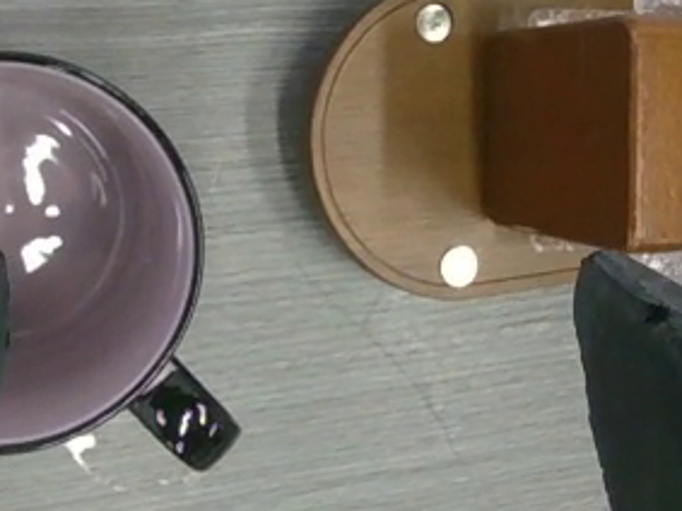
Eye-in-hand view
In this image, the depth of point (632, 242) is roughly 25.9 centimetres.
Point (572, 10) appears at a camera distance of 31.4 centimetres.
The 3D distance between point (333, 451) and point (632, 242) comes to 13.8 centimetres.
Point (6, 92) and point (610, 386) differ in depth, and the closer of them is point (610, 386).
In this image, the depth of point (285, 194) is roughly 33.5 centimetres.
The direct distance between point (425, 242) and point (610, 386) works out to 19.3 centimetres.
